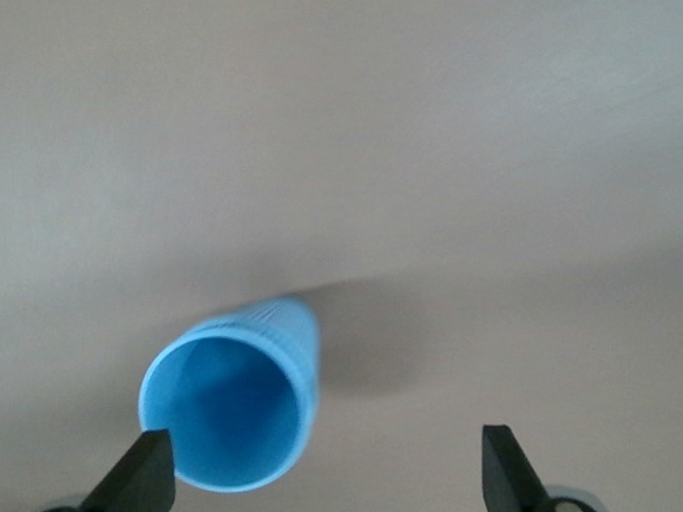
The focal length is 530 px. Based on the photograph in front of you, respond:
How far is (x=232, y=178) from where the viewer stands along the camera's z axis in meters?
0.37

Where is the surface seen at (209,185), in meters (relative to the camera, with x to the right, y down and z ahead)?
(-0.092, -0.050, 0.375)

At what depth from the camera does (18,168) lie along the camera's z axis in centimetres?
38.8

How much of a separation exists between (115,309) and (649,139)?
394 mm

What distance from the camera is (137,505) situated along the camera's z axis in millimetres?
128

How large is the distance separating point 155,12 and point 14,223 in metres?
0.18

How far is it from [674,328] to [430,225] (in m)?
0.18

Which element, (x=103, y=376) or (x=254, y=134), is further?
(x=103, y=376)

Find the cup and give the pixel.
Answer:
[231,407]

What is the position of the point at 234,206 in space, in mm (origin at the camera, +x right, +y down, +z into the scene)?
(-75, -35, 376)

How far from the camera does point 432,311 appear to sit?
0.38 meters

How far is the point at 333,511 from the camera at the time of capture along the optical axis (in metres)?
0.41

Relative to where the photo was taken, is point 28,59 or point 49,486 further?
point 49,486

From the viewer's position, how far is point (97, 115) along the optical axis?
37.5cm

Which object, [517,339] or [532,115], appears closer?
[532,115]

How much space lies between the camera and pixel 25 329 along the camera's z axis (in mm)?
410

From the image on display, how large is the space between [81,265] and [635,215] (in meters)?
0.40

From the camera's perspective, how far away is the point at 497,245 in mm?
361
